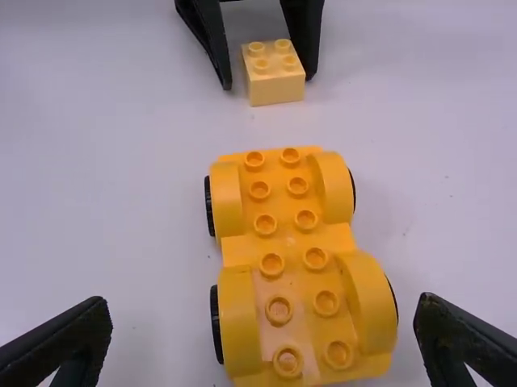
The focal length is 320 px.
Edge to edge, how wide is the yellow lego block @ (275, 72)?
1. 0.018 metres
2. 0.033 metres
2. 0.033 metres
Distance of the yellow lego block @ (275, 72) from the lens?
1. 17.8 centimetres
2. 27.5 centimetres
1. 17.8 centimetres
